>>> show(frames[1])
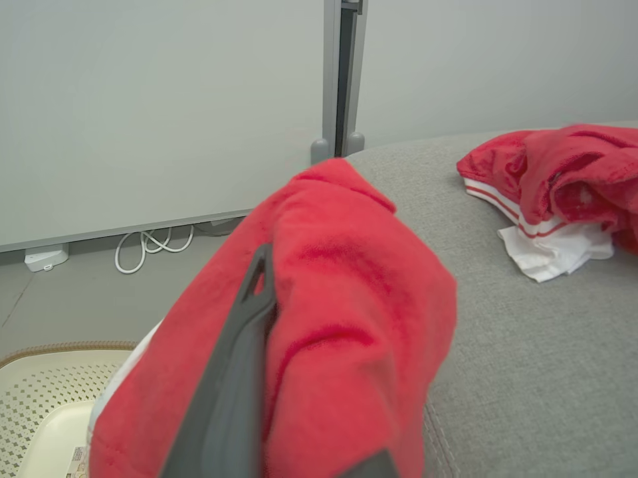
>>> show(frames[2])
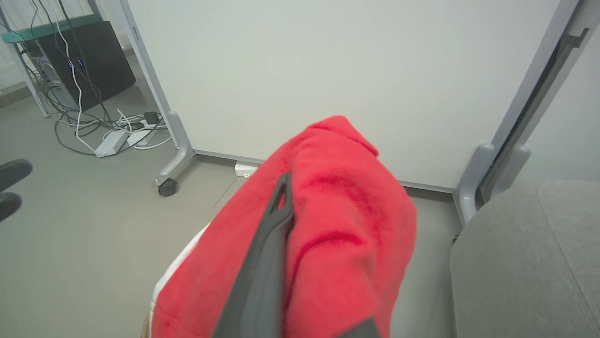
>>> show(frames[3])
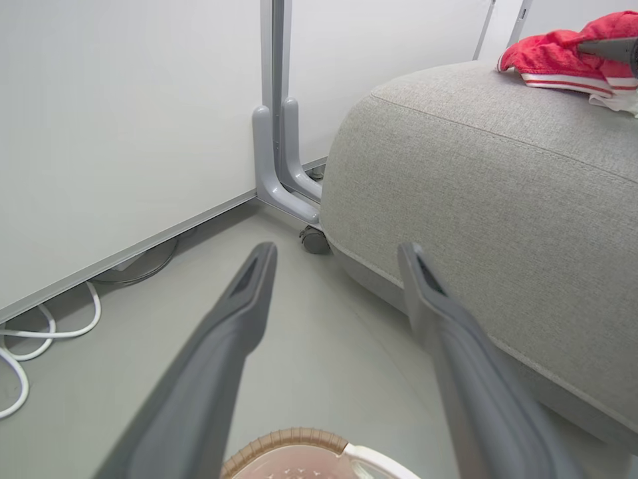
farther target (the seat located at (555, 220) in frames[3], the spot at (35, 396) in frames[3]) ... The spot at (35, 396) in frames[3].
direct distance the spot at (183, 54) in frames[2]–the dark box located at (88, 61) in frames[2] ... 137.0 centimetres.
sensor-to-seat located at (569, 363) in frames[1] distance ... 21.6 centimetres.
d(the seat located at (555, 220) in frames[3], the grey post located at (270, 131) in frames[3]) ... 49.9 centimetres.
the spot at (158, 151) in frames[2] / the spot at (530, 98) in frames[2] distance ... 128.4 centimetres.
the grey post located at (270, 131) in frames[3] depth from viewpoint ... 61.7 centimetres.
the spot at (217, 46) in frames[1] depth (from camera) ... 53.9 centimetres.
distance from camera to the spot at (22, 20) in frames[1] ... 43.6 centimetres.
